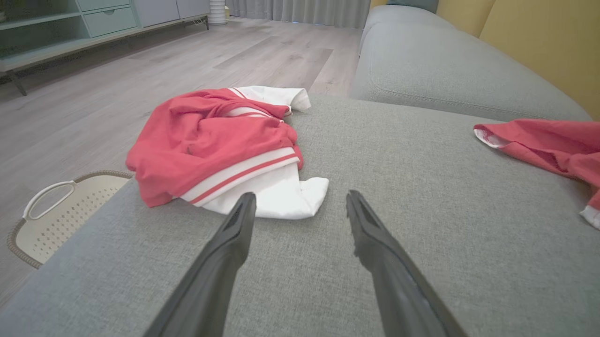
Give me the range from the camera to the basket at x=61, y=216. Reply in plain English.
I'd say 19.6 in.
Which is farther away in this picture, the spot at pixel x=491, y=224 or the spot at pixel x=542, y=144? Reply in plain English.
Looks like the spot at pixel x=542, y=144.
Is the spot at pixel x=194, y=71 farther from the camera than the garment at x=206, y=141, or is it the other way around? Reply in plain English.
The spot at pixel x=194, y=71 sits farther back.
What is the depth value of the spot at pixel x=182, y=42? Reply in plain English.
Roughly 81.6 in from the viewpoint.
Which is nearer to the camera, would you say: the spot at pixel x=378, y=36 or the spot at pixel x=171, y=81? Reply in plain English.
The spot at pixel x=378, y=36, it seems.
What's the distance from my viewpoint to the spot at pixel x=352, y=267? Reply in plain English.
Around 6.3 in.
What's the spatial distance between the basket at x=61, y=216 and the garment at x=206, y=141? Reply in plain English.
That's roughly 21.8 in.
